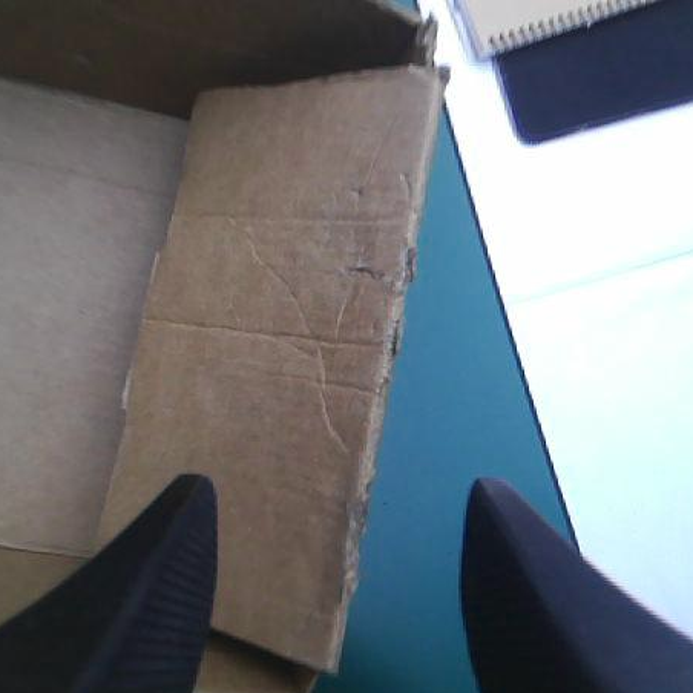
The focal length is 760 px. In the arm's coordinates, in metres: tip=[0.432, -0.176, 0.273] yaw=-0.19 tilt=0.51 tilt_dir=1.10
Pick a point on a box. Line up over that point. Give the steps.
Box: at (60, 351)
Spot straight below the gripper: (278, 479)
Gap right in the picture ≈ -0.083 m
Gap up in the picture ≈ 0.045 m
Picture right, in the arm's axes = (cos(yaw), sin(yaw)) = (cos(-0.19), sin(-0.19)) = (0.982, -0.189)
Picture up, in the arm's axes = (-sin(yaw), cos(yaw)) = (0.189, 0.982)
Move = gap right × picture right + gap up × picture up = -0.083 × (0.982, -0.189) + 0.045 × (0.189, 0.982) = (-0.073, 0.060) m
Goal = tip + move = (0.432, -0.176) + (-0.073, 0.060) = (0.359, -0.116) m
Length of the move = √((-0.073)² + 0.060²) = 0.094 m
Lined up before moving (within 0.02 m)? 0.094 ≥ 0.02, so no
